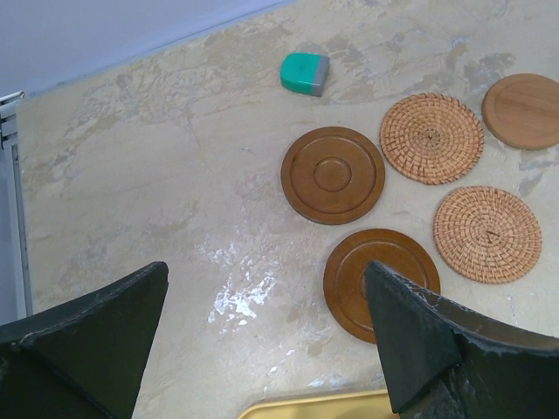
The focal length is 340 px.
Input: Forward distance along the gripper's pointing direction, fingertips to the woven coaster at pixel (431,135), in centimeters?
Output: Roughly 22.4 cm.
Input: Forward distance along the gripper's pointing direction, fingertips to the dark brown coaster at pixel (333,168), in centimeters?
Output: Roughly 20.0 cm.
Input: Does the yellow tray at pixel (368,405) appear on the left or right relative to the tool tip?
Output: Right, that's it.
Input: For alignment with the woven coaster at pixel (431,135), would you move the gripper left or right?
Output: It's right for the woven coaster at pixel (431,135).
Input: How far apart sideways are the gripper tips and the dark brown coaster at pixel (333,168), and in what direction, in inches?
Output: Estimate: 2.5 in right.
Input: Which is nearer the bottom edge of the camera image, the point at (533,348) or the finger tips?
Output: The point at (533,348) is nearer the bottom of the camera image than the finger tips.
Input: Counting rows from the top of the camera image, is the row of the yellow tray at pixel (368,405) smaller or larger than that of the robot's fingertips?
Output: The row number is larger for the yellow tray at pixel (368,405).
